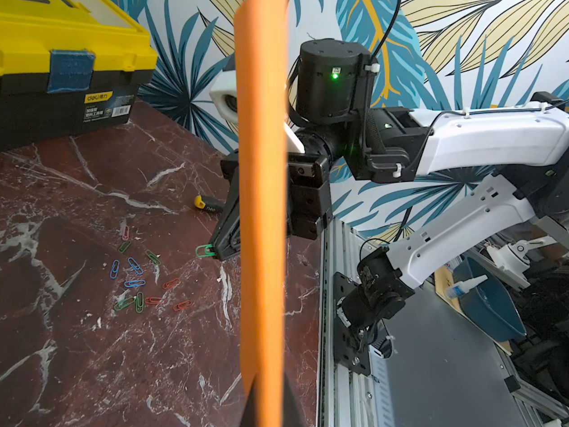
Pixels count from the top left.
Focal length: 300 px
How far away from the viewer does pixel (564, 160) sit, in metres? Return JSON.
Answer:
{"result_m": 0.376}
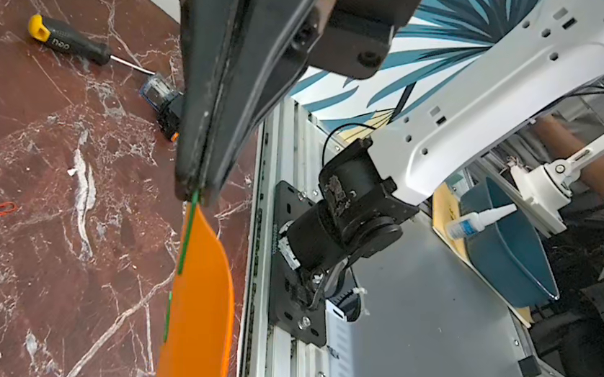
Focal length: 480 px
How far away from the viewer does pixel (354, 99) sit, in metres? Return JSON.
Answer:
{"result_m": 0.816}
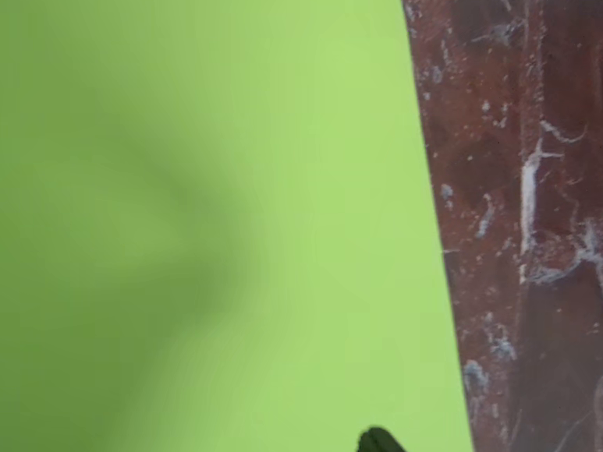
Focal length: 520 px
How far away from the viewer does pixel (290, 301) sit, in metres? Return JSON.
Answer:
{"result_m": 0.138}
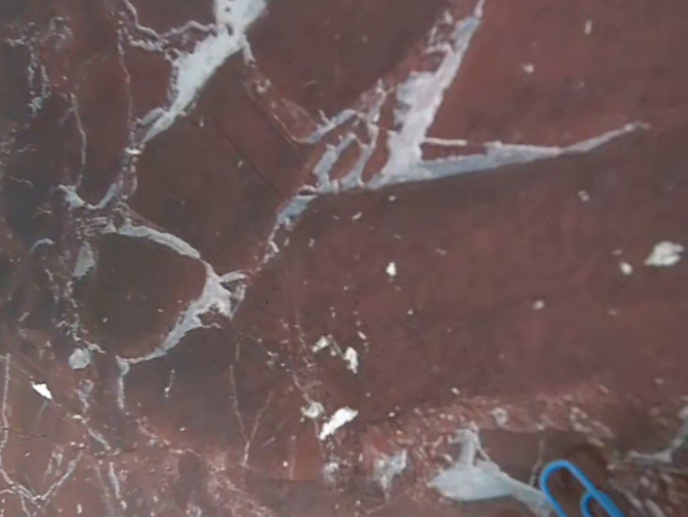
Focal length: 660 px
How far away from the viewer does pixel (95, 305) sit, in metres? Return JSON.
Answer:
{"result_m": 0.227}
